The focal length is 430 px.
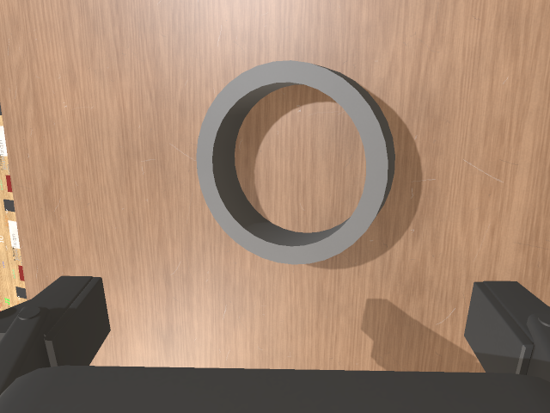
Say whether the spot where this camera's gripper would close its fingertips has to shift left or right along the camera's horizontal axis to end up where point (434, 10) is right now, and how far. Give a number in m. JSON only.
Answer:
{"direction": "right", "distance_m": 0.065}

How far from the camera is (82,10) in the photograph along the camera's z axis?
0.827 feet

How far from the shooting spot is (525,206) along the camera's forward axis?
0.19m

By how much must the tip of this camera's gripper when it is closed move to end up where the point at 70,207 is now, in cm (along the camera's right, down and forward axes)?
(-14.0, -2.8, 16.6)

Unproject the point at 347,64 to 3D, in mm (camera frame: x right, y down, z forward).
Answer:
(34, -66, 202)

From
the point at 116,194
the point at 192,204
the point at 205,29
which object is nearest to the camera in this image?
the point at 205,29

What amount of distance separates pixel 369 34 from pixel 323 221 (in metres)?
0.09

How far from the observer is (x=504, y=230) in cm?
19.2

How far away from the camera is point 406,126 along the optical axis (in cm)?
19.8

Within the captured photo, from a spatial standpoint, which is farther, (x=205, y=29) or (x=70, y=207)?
(x=70, y=207)

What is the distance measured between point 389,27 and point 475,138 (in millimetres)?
62

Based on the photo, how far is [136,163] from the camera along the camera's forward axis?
261mm

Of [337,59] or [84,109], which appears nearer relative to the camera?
[337,59]

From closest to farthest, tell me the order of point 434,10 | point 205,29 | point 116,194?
point 434,10 → point 205,29 → point 116,194

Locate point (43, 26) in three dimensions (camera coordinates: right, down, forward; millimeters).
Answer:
(-143, -111, 265)

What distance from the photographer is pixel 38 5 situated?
264 mm

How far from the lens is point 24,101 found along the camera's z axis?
0.28 meters

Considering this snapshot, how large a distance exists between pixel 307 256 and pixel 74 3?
0.20 meters

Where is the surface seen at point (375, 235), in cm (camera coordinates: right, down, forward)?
(5.0, 1.4, 21.5)

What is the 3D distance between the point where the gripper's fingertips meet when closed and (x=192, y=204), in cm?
14.1

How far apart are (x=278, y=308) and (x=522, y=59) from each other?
169mm

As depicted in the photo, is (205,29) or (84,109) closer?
(205,29)

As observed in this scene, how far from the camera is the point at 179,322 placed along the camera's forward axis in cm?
27.5

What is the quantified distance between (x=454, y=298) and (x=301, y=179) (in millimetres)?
94

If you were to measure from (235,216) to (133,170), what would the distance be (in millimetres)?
85

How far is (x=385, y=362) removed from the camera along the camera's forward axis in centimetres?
22.7
